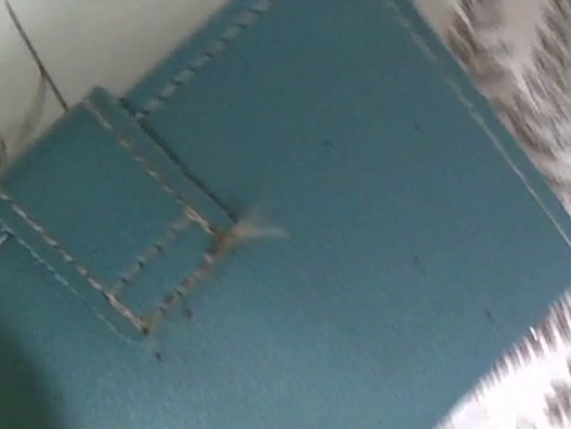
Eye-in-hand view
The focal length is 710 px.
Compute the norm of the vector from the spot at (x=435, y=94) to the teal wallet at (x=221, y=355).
About 0.056 metres.

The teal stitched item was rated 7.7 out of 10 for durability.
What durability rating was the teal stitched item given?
7.7 out of 10

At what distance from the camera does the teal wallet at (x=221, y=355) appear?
About 0.115 metres.

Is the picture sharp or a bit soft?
Rather soft and blurry

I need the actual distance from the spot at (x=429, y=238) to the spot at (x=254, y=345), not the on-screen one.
About 0.034 metres.

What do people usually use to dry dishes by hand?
A tea towel

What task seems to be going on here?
Unclear; perhaps inspecting the teal item

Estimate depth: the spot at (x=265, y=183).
About 0.114 metres.

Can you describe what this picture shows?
A close-up of a flat teal leather-like item with a stitched tab and a frayed bit of thread, lying on a pale surface beside a white and brown, furry-looking material.

